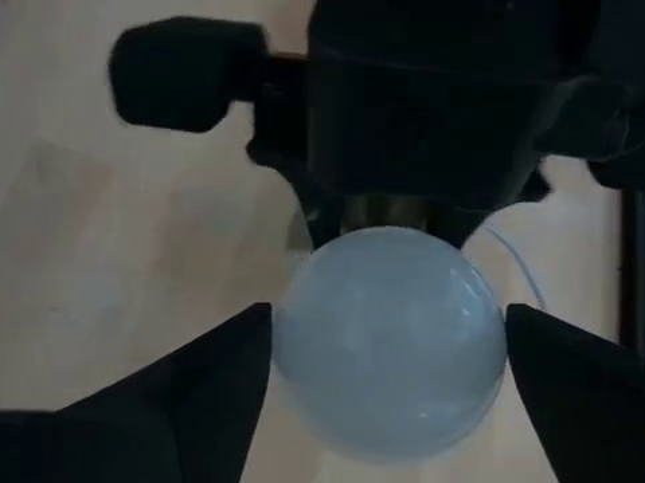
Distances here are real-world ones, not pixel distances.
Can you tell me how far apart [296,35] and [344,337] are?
1.005ft

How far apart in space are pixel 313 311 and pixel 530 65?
6.9 cm

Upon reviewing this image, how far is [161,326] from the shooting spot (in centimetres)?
26.4

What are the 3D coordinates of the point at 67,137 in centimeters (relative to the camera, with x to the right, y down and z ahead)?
(-15.5, -6.3, 27.3)

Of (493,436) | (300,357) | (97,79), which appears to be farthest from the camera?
(493,436)

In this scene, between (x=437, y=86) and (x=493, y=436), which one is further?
(x=493, y=436)

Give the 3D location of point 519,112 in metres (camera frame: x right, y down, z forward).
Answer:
(0.036, -0.024, 0.078)

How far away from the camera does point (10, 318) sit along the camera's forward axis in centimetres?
24.2

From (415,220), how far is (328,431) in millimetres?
96

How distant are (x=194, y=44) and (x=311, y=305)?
88 millimetres

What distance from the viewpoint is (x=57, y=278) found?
0.254m

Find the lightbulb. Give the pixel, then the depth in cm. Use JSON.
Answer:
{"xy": [386, 338], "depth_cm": 9.9}

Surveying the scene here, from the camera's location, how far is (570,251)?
385mm

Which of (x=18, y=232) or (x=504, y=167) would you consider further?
(x=18, y=232)

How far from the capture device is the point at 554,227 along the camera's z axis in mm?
385

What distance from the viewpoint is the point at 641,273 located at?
38.9 cm

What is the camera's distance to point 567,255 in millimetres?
383

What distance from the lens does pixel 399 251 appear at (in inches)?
4.25
